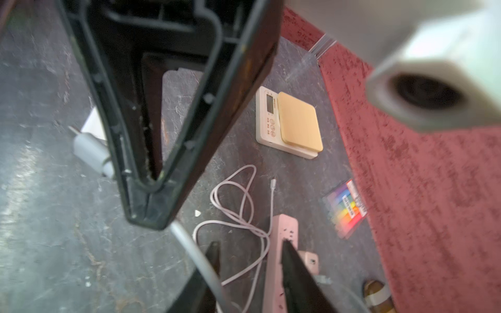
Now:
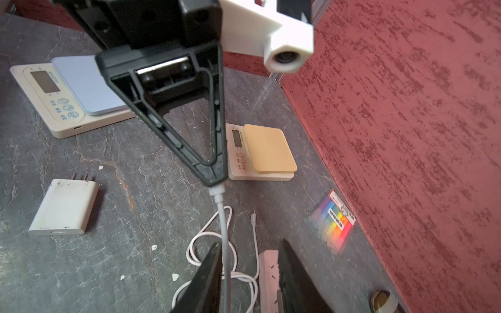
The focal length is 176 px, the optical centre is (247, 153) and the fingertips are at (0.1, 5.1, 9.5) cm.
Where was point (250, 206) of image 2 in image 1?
[272, 172]
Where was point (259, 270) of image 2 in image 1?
[271, 229]
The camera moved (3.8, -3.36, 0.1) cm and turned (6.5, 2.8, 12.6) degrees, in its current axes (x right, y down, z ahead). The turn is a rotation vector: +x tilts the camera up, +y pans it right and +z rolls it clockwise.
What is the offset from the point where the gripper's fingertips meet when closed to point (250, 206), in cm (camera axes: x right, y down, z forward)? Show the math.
Same point in image 1: (272, 172)
Lens distortion: small
Without the rotation = (272, 172) rotated by (-6.5, -2.8, -12.6) degrees = (269, 187)
Disparity in x = 269 − 250 = 19 px
Pixels from centre = 269 − 247 = 22 px
Depth = (focal length × move right − pixels from centre × move ahead) ÷ disparity = (176 × 3.8 − 22 × 0.1) ÷ 19 = (668.8 − 2.2) ÷ 19 = 666.6 ÷ 19 = 35.1 cm
Right of the camera ≈ 0.7 cm
Down from the camera ≈ 9.9 cm
From the fingertips = (right, down, depth) − fingertips = (0.7, 9.9, 35.1) − (0.1, 5.1, 9.5) = (0.6, 4.8, 25.6) cm
Would closing now pinch that exact spot? no
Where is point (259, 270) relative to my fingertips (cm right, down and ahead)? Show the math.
Same point in image 1: (271, 229)
Lens distortion: small, but non-square pixels can throw off triangulation
Depth ≈ 29.2 cm
Right of the camera ≈ 2.0 cm
Down from the camera ≈ 18.1 cm
From the fingertips = (right, down, depth) − fingertips = (2.0, 18.1, 29.2) − (0.1, 5.1, 9.5) = (1.9, 13.0, 19.7) cm
Would closing now pinch that exact spot? no
